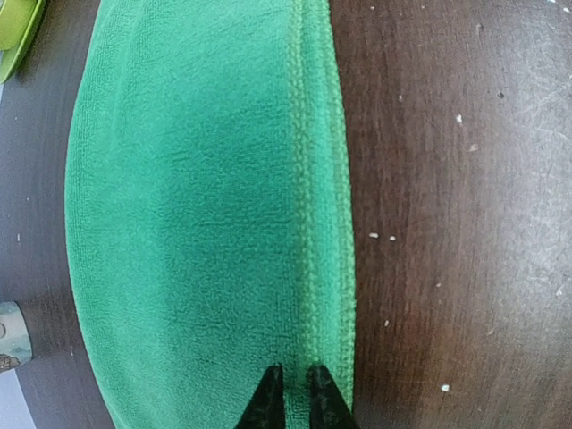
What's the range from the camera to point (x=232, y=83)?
101 mm.
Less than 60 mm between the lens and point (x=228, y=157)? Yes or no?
No.
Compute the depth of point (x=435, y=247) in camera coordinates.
83 mm.
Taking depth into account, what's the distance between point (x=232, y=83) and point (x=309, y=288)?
77 mm.
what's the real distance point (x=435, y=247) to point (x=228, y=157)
75 mm.
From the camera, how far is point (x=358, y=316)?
93 mm.
